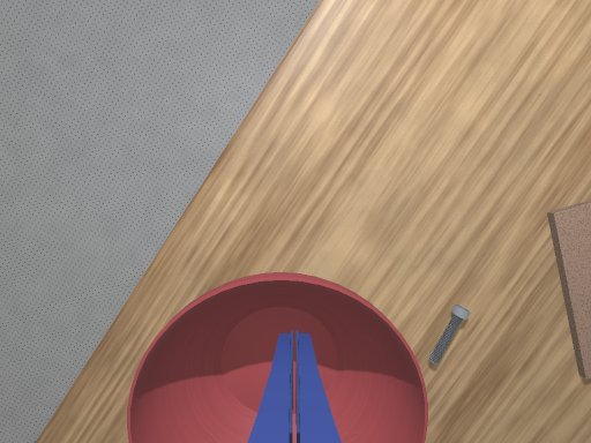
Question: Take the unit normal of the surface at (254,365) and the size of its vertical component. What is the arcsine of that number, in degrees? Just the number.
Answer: 90

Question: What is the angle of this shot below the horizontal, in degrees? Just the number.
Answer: 82

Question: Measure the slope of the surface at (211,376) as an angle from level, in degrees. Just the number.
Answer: 42

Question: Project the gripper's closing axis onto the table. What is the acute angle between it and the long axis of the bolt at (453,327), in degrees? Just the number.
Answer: 64

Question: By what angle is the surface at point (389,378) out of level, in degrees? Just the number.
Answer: 61

